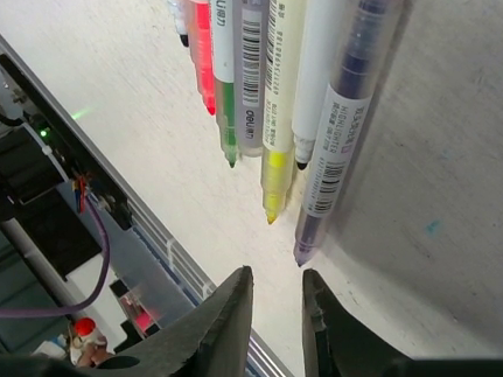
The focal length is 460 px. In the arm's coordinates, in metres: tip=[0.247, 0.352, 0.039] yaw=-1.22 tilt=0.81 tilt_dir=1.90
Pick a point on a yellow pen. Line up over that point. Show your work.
Yellow pen: at (281, 116)
Spot straight below the gripper: (312, 250)
Gap right in the picture: about -0.009 m
Gap up in the picture: about 0.053 m
Picture right, in the arm's axes = (cos(yaw), sin(yaw)) = (cos(-1.22), sin(-1.22)) = (0.344, -0.939)
Picture up, in the arm's axes = (-sin(yaw), cos(yaw)) = (0.939, 0.344)
Move = gap right * picture right + gap up * picture up = -0.009 * (0.344, -0.939) + 0.053 * (0.939, 0.344) = (0.047, 0.027) m
Target = tip + move = (0.247, 0.352) + (0.047, 0.027) = (0.294, 0.379) m
Length of the move = sqrt(0.047^2 + 0.027^2) = 0.054 m
Lined up before moving (within 0.02 m)? 0.054 >= 0.02, so no
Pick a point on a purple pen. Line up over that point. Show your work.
Purple pen: at (356, 92)
Spot straight below the gripper: (312, 250)
Gap right in the picture: about 0.014 m
Gap up in the picture: about 0.071 m
Picture right, in the arm's axes = (cos(yaw), sin(yaw)) = (cos(-1.22), sin(-1.22)) = (0.344, -0.939)
Picture up, in the arm's axes = (-sin(yaw), cos(yaw)) = (0.939, 0.344)
Move = gap right * picture right + gap up * picture up = 0.014 * (0.344, -0.939) + 0.071 * (0.939, 0.344) = (0.071, 0.011) m
Target = tip + move = (0.247, 0.352) + (0.071, 0.011) = (0.318, 0.363) m
Length of the move = sqrt(0.071^2 + 0.011^2) = 0.072 m
Lined up before moving (within 0.02 m)? 0.072 >= 0.02, so no
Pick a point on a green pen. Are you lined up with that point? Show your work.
Green pen: at (228, 104)
Spot straight below the gripper: (312, 250)
Gap right in the picture: about -0.034 m
Gap up in the picture: about 0.043 m
Picture right, in the arm's axes = (cos(yaw), sin(yaw)) = (cos(-1.22), sin(-1.22)) = (0.344, -0.939)
Picture up, in the arm's axes = (-sin(yaw), cos(yaw)) = (0.939, 0.344)
Move = gap right * picture right + gap up * picture up = -0.034 * (0.344, -0.939) + 0.043 * (0.939, 0.344) = (0.029, 0.047) m
Target = tip + move = (0.247, 0.352) + (0.029, 0.047) = (0.276, 0.399) m
Length of the move = sqrt(0.029^2 + 0.047^2) = 0.055 m
Lined up (within 0.02 m)? 0.055 >= 0.02, so no
